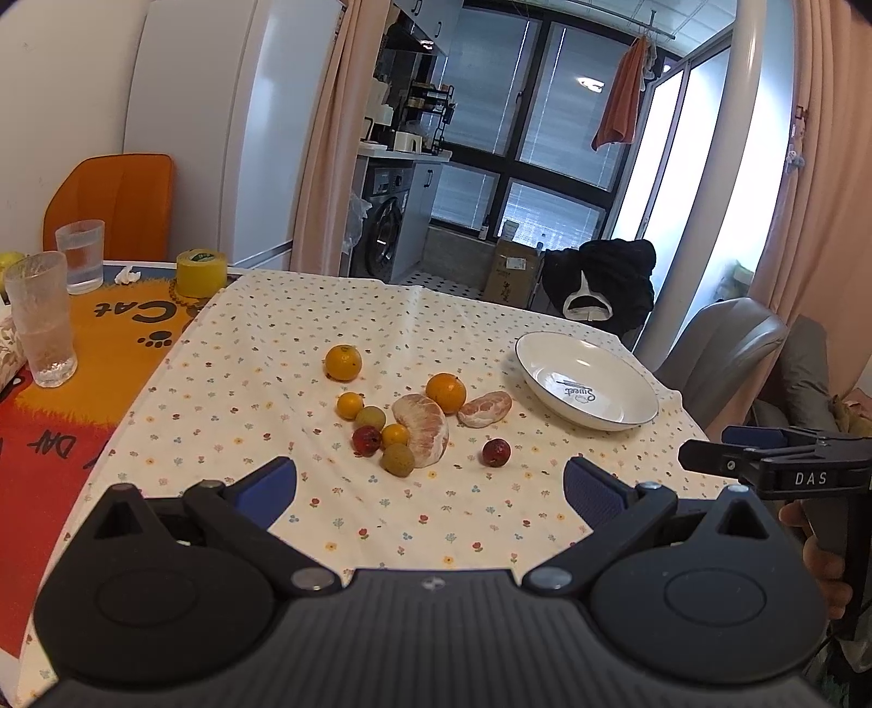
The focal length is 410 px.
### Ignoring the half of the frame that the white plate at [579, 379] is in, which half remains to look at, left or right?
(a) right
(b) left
b

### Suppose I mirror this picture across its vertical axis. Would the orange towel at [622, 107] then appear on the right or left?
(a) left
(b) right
a

